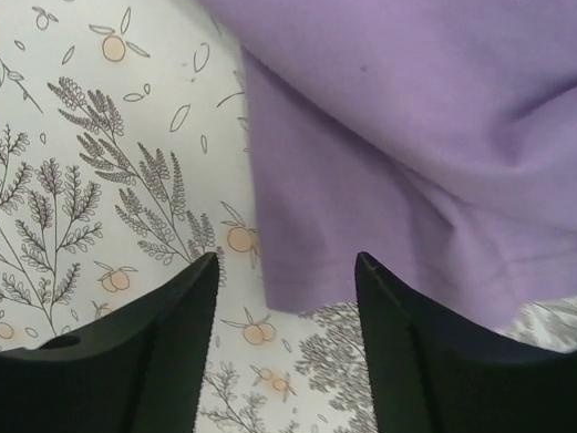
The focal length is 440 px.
From this vantage point, how far off is point x=247, y=150? Tell me briefly.
171 millimeters.

Along the viewing direction, how far away is point x=103, y=111? Answer in a sentence.
I'd say 170 millimeters.

Give an estimate of the distance between point x=494, y=184 and point x=247, y=150. Tell me briefly.
About 93 millimeters apart.

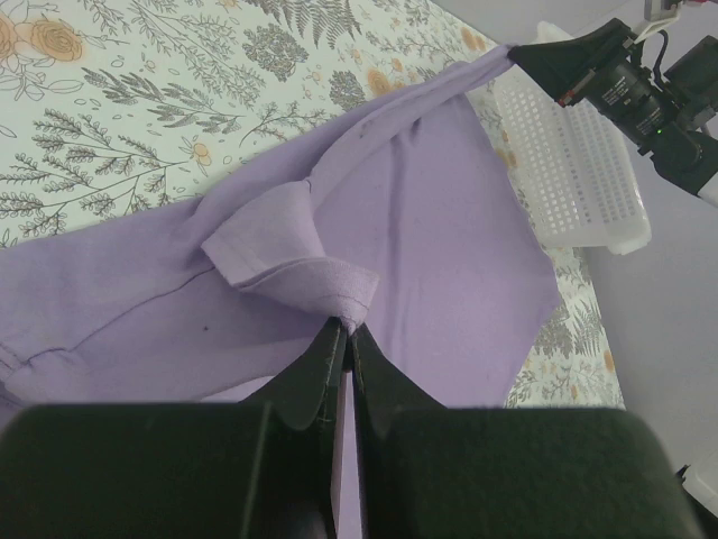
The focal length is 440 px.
From this vantage point, how far off is point x=671, y=33? Tell me briefly.
738 millimeters.

Along the viewing direction, how far away is point x=190, y=485? Answer in a sentence.
I'd say 30 millimeters.

Give an estimate of the distance between point x=628, y=194 and point x=155, y=81. Tell me briefly.
About 775 millimeters apart.

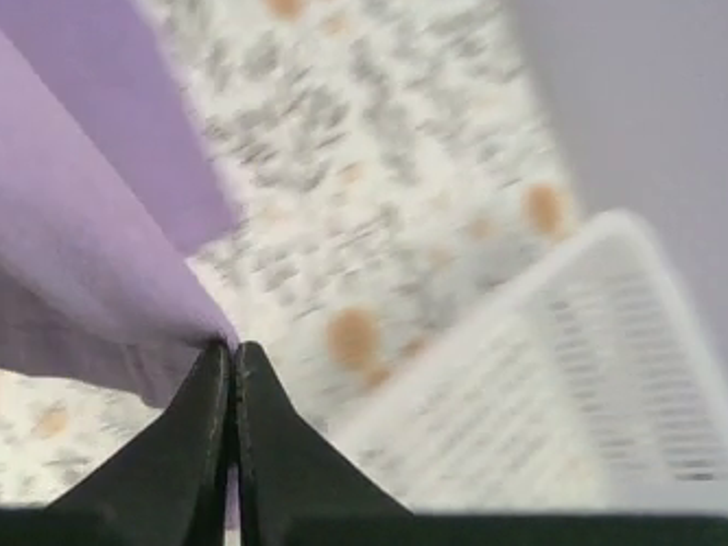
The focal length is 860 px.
From this vantage point, how far off is point x=228, y=241? Tell me briefly.
504 millimeters.

Along the viewing direction, how far away is point x=586, y=418? Answer in a sentence.
I'd say 661 millimeters.

Give an estimate of the distance between point x=580, y=291 and point x=586, y=418. Tell me briefly.
About 113 millimeters apart.

